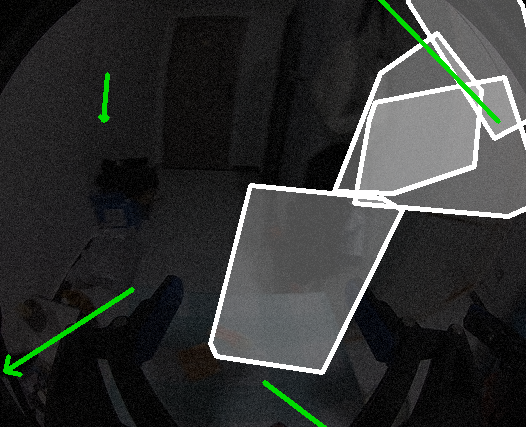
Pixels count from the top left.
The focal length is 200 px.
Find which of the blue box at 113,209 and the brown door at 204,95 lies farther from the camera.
the brown door
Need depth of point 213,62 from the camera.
167.9 centimetres
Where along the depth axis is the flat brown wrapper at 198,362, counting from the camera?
27.8 centimetres
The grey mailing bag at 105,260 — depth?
75.6 centimetres
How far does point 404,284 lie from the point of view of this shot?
45.3 centimetres
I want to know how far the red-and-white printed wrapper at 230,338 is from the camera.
32.7 centimetres
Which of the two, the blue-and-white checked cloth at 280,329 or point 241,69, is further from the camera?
point 241,69
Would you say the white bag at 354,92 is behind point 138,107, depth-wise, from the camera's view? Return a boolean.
false
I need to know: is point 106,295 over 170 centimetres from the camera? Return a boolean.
false
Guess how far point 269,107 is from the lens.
206.4 centimetres
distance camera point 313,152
85.7 centimetres
